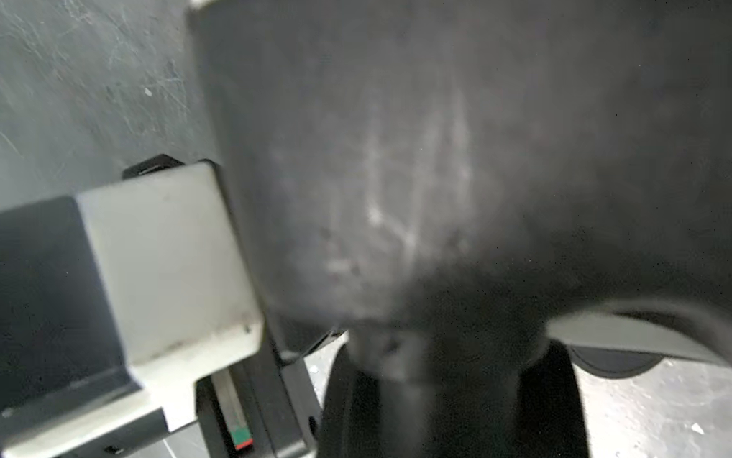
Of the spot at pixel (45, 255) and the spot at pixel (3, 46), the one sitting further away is the spot at pixel (3, 46).
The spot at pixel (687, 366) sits 8.7 inches from the camera.
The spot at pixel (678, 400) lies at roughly 8.8 inches from the camera.
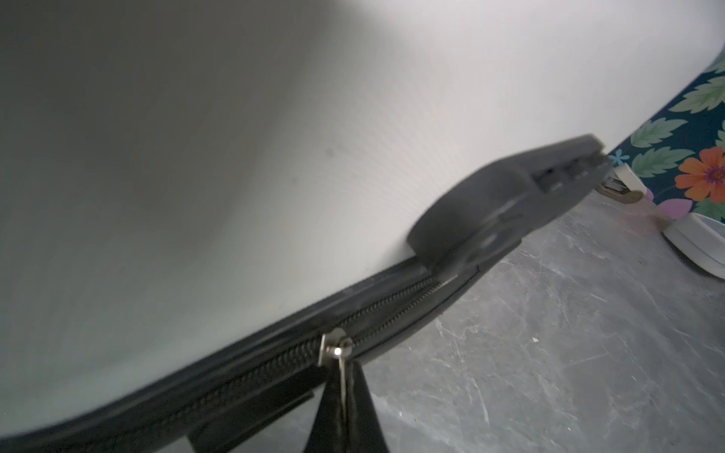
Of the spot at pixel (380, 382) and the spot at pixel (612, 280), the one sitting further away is the spot at pixel (612, 280).
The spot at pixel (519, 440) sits 7.2 inches from the camera.
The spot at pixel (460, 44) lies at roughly 1.9 inches from the camera.
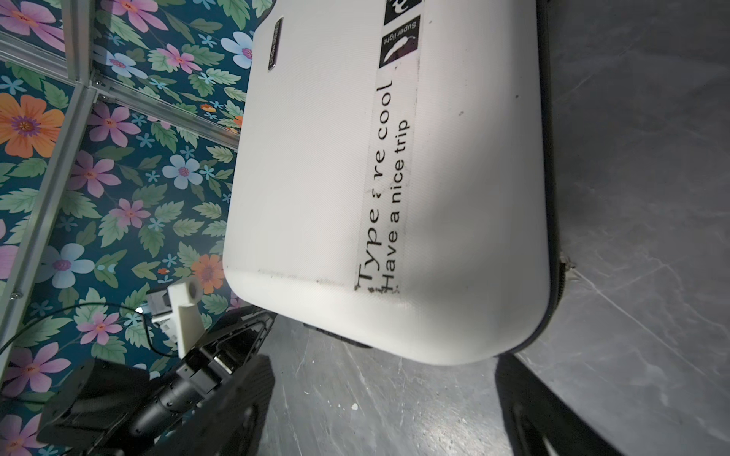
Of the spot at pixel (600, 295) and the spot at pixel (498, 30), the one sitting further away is the spot at pixel (600, 295).
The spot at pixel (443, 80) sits 5.0 inches from the camera.
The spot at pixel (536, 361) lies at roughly 9.9 inches from the camera.
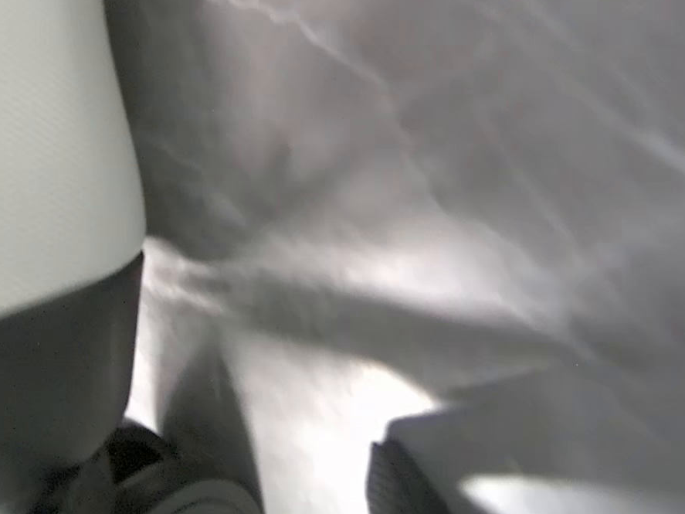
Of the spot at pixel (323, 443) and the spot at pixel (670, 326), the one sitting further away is the spot at pixel (323, 443).
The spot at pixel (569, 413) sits 3.4 inches from the camera.
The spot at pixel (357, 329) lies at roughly 4.0 inches from the camera.
